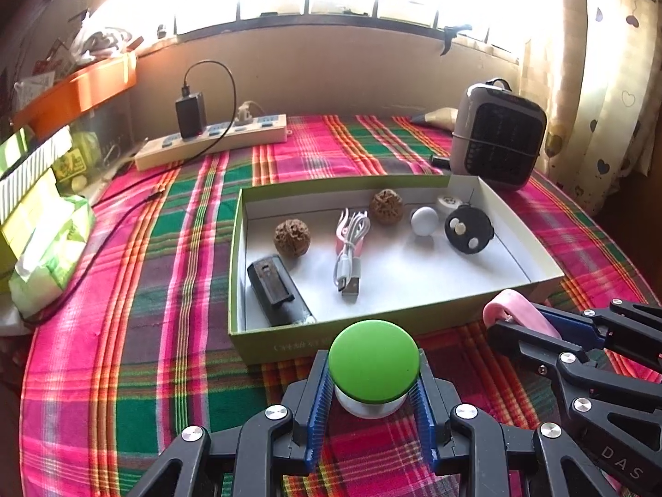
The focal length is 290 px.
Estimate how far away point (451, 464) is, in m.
0.07
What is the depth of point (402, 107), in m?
0.56
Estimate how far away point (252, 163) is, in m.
0.32
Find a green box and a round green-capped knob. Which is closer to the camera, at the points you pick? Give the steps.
Green box: at (265, 345), depth ≈ 14.4 cm
Round green-capped knob: at (372, 357), depth ≈ 10.1 cm
Depths: 10.1 < 14.4
Answer: round green-capped knob
